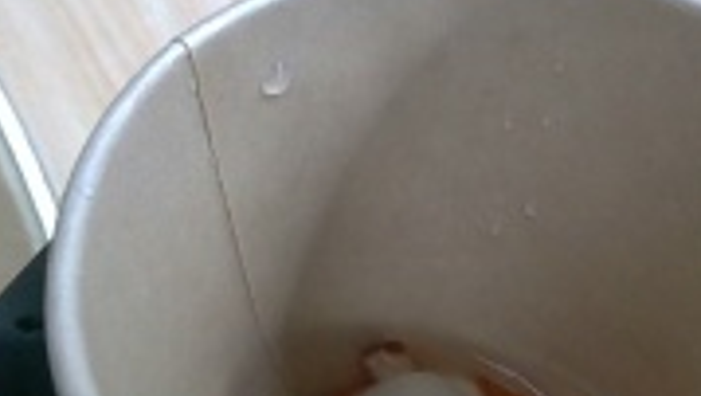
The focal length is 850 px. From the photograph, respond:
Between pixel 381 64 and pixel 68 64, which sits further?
pixel 68 64

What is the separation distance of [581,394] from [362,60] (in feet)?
0.210

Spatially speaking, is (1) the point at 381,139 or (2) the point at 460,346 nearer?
(1) the point at 381,139

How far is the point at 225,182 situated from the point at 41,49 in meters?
0.295

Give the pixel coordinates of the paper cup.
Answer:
(522,292)

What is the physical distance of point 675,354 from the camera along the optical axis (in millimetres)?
107

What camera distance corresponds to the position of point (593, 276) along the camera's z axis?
0.385 feet

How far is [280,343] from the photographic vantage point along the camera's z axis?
4.84 inches

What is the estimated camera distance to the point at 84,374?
0.213 feet

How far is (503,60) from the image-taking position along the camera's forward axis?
4.04 inches

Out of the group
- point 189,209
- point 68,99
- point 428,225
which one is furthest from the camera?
point 68,99

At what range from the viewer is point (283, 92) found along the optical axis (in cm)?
9.6

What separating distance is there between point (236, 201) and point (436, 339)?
53mm

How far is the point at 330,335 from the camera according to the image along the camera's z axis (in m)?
0.131

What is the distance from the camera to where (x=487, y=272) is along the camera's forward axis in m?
0.128

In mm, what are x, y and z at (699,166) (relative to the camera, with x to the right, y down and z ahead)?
(40, -4, 95)

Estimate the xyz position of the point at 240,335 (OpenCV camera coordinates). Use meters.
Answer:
(-0.014, 0.017, 0.109)

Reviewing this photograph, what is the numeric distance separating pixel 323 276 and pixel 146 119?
47mm
